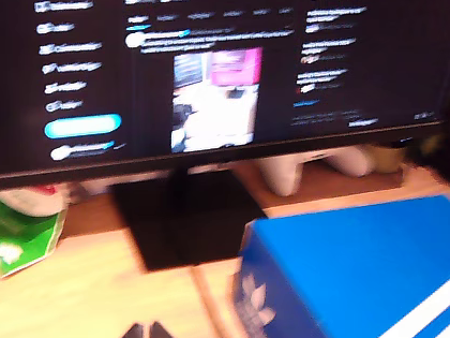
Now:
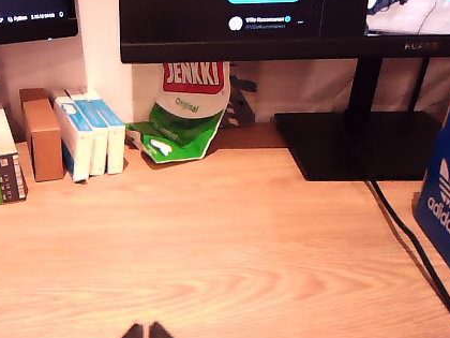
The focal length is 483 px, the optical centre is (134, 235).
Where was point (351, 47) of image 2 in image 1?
[163, 162]
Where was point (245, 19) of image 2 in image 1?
[67, 150]
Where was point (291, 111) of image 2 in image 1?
[123, 179]
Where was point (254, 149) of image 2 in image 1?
[94, 236]
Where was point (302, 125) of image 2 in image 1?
[134, 197]
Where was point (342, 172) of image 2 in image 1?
[172, 260]
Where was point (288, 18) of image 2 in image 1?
[107, 145]
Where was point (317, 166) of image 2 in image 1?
[151, 255]
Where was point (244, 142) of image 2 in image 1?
[85, 226]
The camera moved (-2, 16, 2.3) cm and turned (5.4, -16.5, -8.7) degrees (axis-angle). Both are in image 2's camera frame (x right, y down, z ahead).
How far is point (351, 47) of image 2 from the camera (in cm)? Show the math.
In image 1: (163, 162)
Lens distortion: small
With the camera's turn undone = (163, 162) rotated by (-5.4, 16.5, 8.7) degrees = (316, 221)
Shift in y = 221 - 47 = 174 px
Pixels from centre = 221 - 235 = -14 px
Depth = (focal length × move down - pixels from centre × move ahead) / shift = (483 × 16 - (-14) × 2.3) / 174 = (7728 - (-32.2)) / 174 = 7760.2 / 174 = 44.6 cm
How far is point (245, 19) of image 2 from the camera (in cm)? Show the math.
In image 1: (67, 150)
Lens distortion: small
With the camera's turn undone = (67, 150) rotated by (-5.4, 16.5, 8.7) degrees = (217, 198)
Shift in y = 198 - 19 = 179 px
Pixels from centre = 198 - 235 = -37 px
Depth = (focal length × move down - pixels from centre × move ahead) / shift = (483 × 16 - (-37) × 2.3) / 179 = (7728 - (-85.1)) / 179 = 7813.1 / 179 = 43.6 cm
